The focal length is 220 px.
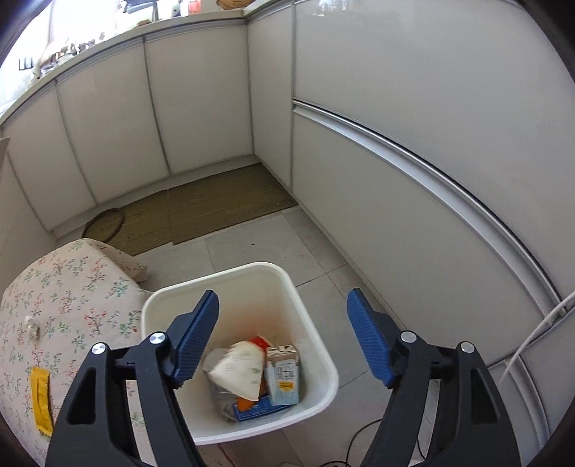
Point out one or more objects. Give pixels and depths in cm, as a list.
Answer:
- white bin (325, 356): 22.7 cm
- crumpled paper cup (239, 370): 29.7 cm
- small drink carton (283, 374): 32.8 cm

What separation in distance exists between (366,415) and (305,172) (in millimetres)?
649

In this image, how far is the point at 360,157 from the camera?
0.387 m

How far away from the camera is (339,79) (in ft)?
1.125

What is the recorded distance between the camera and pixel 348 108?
0.361 meters

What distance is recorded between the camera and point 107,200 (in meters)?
0.775

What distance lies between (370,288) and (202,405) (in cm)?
44.1

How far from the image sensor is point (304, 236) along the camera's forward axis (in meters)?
0.730

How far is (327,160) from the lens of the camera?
489 mm

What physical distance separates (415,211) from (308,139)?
339 mm

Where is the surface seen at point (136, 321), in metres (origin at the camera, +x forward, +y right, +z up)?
(0.254, -0.215, -0.122)

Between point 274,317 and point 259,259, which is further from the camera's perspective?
point 259,259

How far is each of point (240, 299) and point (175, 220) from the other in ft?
1.941

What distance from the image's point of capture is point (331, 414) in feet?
1.179

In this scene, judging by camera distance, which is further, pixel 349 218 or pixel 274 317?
pixel 349 218

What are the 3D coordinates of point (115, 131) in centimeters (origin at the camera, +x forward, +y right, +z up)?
(61.1, -66.2, 42.0)

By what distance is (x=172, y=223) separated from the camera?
0.776m

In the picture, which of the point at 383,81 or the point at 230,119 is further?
the point at 230,119
